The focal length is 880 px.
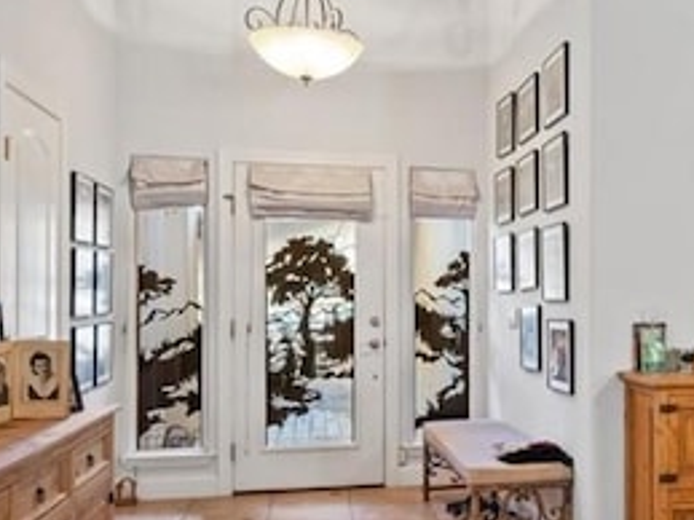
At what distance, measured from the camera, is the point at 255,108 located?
20.0 feet

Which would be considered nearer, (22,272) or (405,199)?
(22,272)

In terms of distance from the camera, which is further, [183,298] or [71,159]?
[183,298]

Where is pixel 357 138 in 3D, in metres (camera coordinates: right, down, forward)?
(0.10, -0.81, 6.09)

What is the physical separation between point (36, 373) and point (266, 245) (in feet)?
9.12

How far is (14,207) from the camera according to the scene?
164 inches

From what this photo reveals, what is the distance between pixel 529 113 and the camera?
492 cm

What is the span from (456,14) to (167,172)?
7.13ft

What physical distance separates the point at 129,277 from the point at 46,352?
2.63m

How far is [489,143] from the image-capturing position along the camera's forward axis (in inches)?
239

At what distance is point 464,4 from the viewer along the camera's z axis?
613cm

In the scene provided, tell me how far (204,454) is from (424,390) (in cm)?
146

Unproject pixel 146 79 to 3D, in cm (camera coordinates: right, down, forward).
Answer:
(-121, -113, 607)

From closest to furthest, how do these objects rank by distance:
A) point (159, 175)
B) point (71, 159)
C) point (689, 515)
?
1. point (689, 515)
2. point (71, 159)
3. point (159, 175)

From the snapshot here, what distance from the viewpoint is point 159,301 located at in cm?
607

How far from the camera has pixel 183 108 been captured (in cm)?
608

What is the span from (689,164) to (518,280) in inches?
58.9

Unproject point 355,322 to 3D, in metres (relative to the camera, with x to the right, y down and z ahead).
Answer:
(0.08, 0.43, 6.05)

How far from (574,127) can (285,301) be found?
2633 millimetres

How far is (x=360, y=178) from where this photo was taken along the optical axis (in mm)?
6017

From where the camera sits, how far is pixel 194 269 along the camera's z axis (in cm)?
610

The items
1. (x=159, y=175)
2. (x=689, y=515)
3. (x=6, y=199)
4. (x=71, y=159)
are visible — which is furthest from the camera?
(x=159, y=175)

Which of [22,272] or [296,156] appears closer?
[22,272]
